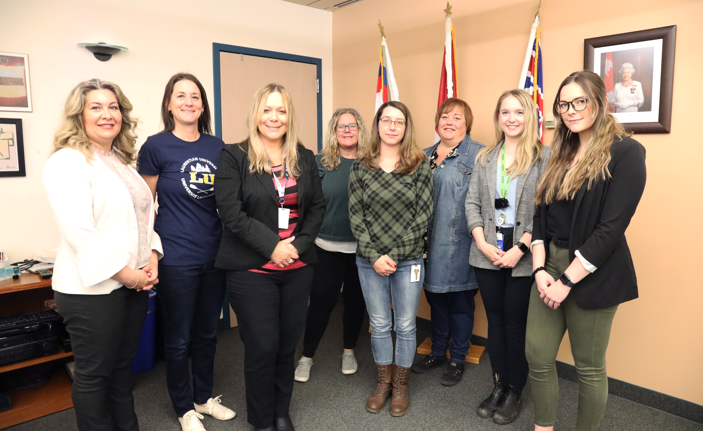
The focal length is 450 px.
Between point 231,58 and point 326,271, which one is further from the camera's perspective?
point 231,58

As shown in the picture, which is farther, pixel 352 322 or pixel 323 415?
pixel 352 322

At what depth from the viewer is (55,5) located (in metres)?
2.88

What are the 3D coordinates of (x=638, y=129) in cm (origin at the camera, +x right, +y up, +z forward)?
(159, 47, 251)

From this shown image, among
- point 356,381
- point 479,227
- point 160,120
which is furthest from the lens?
point 160,120

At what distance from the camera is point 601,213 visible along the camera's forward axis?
175 centimetres

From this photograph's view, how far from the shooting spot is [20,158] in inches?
110

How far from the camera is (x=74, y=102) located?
174 centimetres

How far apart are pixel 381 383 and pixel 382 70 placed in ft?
7.98

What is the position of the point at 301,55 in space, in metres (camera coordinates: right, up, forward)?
(-0.47, 1.50, 4.26)

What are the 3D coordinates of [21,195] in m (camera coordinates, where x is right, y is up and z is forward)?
(-2.05, 0.12, 2.83)

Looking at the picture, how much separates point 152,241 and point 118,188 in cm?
31

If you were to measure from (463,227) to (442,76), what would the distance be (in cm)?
129

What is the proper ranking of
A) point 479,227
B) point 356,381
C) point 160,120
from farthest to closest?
1. point 160,120
2. point 356,381
3. point 479,227

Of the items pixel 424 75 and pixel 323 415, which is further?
pixel 424 75

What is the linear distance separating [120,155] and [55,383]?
5.38ft

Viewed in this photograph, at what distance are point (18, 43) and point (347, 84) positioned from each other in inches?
101

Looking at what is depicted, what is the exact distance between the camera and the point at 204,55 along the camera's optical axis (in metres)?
3.61

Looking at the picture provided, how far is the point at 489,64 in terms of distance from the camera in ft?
10.6

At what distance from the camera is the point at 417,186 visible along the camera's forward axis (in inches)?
93.7

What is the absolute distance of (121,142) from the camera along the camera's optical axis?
1.95 metres

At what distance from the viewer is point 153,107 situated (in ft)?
11.0

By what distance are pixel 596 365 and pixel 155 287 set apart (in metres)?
2.17
